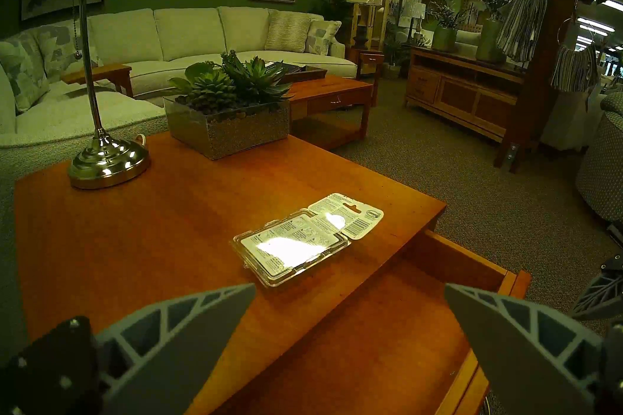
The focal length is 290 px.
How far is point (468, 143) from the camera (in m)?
2.59
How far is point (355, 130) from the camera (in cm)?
225.6
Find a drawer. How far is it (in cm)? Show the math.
Position in the image: (422, 82)
Endpoints: (418, 98), (425, 70)
Span in pixels = sqrt((425 - 418)^2 + (98 - 70)^2) = 29 px
Physical span: about 30.5 cm
Depth = focal length * physical span / span in pixels = 290 * 30.5 / 29 = 305.0 cm
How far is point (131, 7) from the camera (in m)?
2.07
